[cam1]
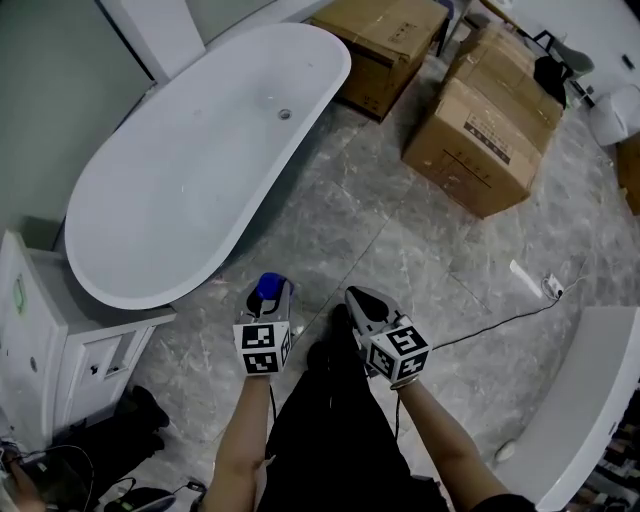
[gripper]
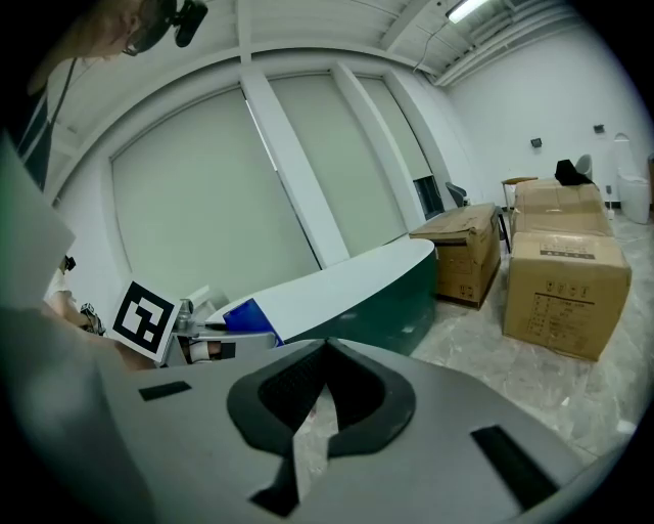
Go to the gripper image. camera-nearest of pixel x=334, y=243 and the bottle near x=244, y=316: the bottle near x=244, y=316
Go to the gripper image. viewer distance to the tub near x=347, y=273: 39 inches
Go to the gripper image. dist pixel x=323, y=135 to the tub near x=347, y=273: 48 inches
